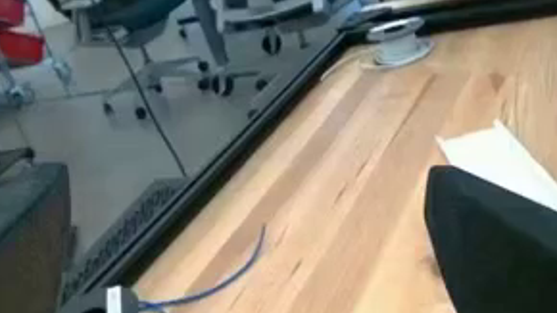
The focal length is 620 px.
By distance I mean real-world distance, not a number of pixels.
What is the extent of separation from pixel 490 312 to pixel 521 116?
466 mm

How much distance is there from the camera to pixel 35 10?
3.435 meters

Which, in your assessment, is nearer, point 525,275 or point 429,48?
point 525,275

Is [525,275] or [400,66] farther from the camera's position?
[400,66]

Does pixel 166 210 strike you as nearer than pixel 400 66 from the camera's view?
Yes

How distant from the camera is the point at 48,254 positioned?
0.088 m

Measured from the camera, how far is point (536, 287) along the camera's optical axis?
8.6cm

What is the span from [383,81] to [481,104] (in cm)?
13.7

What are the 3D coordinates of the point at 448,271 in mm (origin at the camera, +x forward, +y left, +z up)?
(107, -27, -18)

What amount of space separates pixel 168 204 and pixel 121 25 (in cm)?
272.7

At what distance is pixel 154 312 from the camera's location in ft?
1.523

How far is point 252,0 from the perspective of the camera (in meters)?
2.418

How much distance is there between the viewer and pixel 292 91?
0.703 m

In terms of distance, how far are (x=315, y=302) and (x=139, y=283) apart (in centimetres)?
16.0

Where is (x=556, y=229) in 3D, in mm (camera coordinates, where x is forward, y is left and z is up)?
(85, -35, -9)

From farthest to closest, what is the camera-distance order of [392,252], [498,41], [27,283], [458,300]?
[498,41] → [392,252] → [458,300] → [27,283]

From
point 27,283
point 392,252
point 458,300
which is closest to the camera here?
point 27,283

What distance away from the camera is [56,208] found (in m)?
0.089

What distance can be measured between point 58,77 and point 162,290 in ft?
11.252

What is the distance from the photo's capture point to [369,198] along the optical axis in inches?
19.67

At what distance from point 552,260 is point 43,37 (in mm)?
3724

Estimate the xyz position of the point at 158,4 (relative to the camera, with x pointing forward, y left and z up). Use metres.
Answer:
(3.085, 0.618, 0.775)

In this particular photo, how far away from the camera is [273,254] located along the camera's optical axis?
479 millimetres
